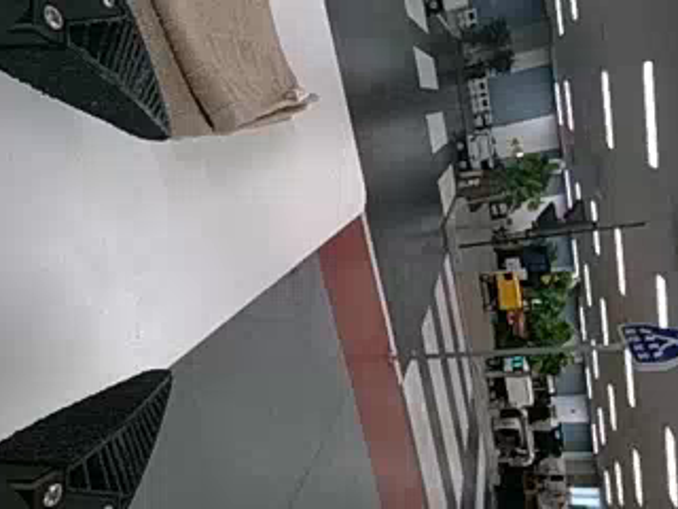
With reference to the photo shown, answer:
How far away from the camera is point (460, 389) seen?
5996mm

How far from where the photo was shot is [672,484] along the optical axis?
652.5 cm

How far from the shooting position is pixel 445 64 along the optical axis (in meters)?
9.48

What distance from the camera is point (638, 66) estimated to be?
5.73 metres

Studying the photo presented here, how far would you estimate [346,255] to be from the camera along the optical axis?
10.194ft

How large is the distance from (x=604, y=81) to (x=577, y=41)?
8.385ft

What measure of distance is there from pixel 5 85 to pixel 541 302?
39.804 ft

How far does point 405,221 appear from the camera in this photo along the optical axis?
4.55 metres

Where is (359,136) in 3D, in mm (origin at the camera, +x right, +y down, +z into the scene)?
(160, -925, 3608)

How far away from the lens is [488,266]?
10.17 m

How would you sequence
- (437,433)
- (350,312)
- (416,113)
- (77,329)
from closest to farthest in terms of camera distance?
(77,329)
(350,312)
(437,433)
(416,113)

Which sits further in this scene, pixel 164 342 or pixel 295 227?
pixel 295 227

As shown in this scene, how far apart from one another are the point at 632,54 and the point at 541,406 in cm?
773.8

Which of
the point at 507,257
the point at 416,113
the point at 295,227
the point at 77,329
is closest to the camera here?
the point at 77,329

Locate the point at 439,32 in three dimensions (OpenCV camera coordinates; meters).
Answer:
(2.063, -4.534, 9.293)

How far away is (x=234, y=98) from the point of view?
340 millimetres

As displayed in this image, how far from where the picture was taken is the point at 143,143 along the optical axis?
0.30 m

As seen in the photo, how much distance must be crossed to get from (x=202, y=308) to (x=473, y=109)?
1451.6 cm

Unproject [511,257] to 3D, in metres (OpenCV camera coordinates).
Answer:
(4.655, 0.084, 12.244)

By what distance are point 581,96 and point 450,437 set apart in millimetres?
8108

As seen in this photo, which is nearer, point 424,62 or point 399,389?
point 399,389

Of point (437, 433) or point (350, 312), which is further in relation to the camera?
point (437, 433)

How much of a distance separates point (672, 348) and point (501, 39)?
41.326 ft
